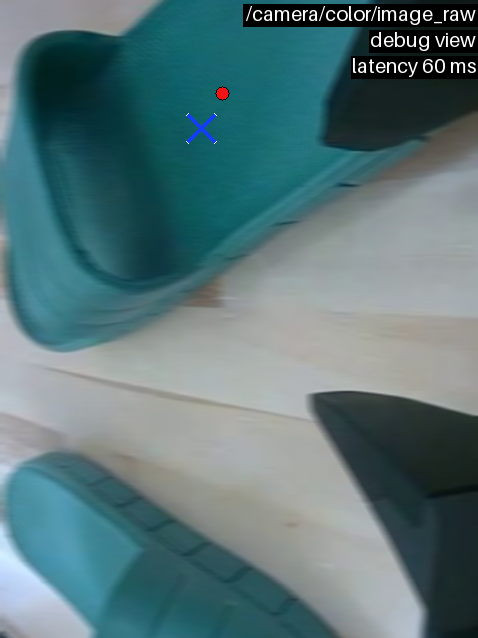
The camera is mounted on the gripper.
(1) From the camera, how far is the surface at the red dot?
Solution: 6.3 inches
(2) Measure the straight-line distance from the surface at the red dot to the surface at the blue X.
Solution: 0.6 inches
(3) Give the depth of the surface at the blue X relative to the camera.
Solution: 6.6 inches
